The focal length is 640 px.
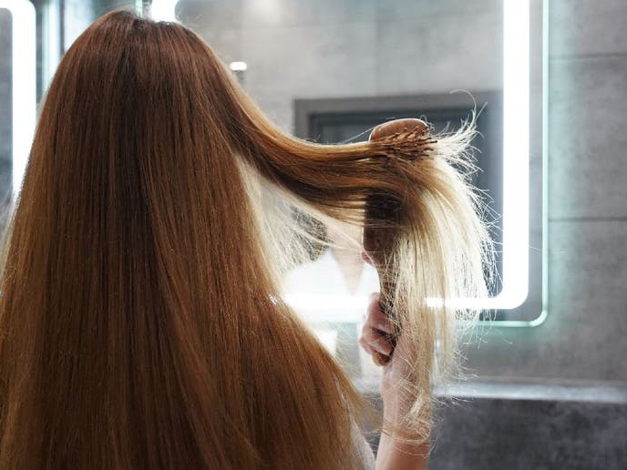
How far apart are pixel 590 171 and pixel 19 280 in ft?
3.42

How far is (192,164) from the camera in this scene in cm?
43

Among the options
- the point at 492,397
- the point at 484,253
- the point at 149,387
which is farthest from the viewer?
the point at 492,397

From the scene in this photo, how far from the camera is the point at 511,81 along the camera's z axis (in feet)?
3.92

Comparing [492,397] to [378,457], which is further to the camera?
[492,397]

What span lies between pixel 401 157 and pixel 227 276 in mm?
158

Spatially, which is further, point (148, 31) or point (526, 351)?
point (526, 351)

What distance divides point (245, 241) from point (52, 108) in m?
0.17

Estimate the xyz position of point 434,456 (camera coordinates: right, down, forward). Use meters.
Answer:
(0.21, 0.39, 1.11)

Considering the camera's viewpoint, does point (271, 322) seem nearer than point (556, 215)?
Yes

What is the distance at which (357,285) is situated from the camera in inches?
47.9

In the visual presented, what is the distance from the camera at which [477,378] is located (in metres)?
1.22

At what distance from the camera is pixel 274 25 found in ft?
4.22

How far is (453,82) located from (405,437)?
0.85 m

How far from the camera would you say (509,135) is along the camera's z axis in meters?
1.19

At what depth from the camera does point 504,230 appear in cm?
120

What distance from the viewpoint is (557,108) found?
1194 mm

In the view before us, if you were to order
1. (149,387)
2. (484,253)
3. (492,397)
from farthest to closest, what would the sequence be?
(492,397)
(484,253)
(149,387)

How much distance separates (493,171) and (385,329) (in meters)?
0.73

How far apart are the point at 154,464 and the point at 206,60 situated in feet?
0.91

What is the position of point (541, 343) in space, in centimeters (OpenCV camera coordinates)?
(43, 21, 121)

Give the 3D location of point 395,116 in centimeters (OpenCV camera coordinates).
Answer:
(16, -23, 124)

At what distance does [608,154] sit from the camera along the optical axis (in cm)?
118
